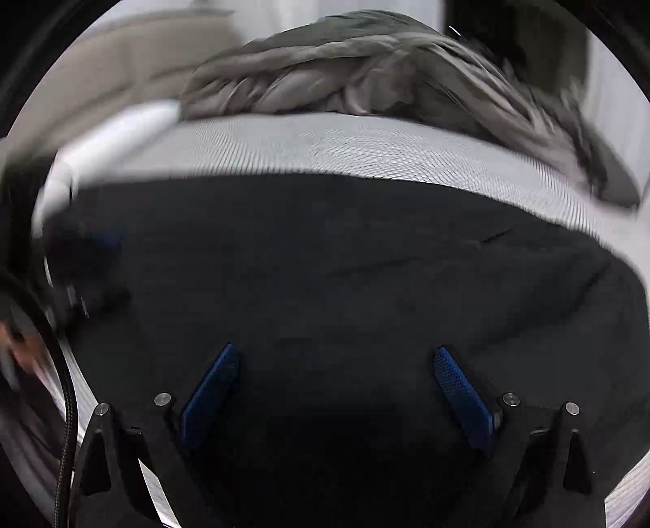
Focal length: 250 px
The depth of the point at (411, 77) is 19.1in.
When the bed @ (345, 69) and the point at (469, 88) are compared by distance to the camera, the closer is the point at (469, 88).
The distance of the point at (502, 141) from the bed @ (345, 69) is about 18.8in.
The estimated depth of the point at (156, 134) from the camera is 22.1in.
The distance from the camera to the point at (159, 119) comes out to 21.6in.
